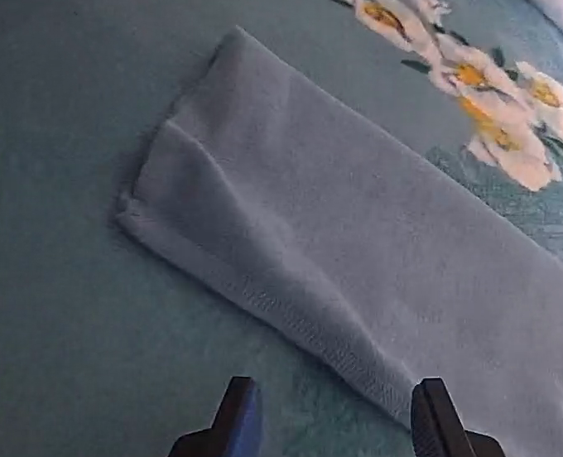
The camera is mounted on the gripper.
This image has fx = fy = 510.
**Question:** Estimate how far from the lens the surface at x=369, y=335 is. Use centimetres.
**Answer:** 16.4 centimetres

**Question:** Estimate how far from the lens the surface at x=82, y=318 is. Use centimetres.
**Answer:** 13.5 centimetres

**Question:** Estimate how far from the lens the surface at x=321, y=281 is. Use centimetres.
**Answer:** 16.6 centimetres

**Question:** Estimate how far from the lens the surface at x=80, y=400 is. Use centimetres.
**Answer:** 12.4 centimetres

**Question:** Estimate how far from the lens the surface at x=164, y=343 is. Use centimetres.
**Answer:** 14.2 centimetres

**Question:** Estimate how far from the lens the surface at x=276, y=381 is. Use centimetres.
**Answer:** 15.0 centimetres

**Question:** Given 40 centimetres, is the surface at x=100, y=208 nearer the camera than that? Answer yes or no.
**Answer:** yes

